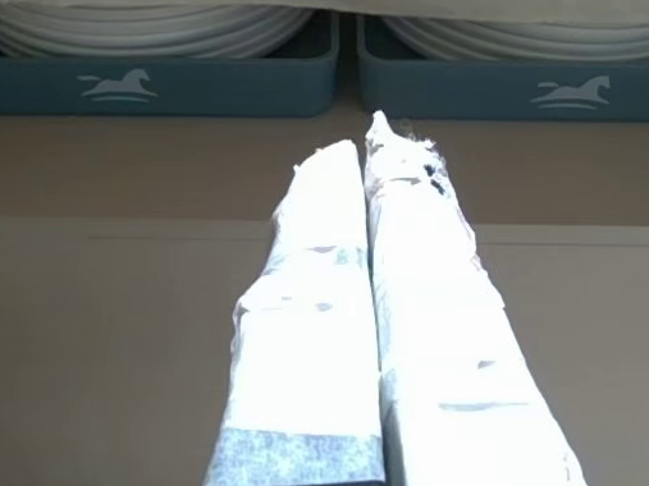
the camera and the surface at (341, 125) less than 70 cm apart?
A. Yes
B. No

A

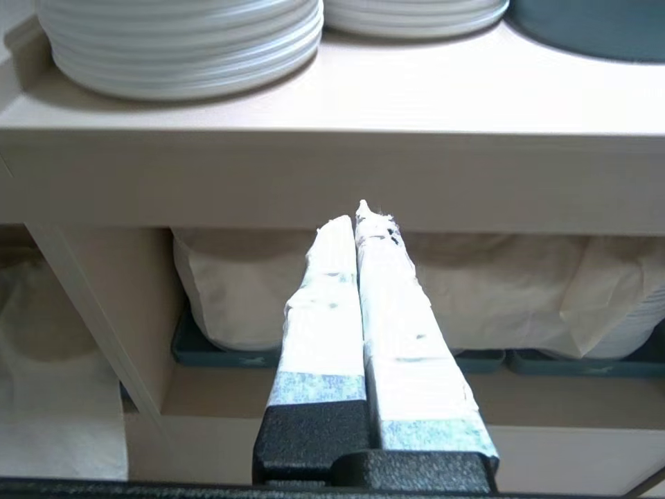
the camera and the surface at (640, 147) less than 60 cm apart?
A. No
B. Yes

B

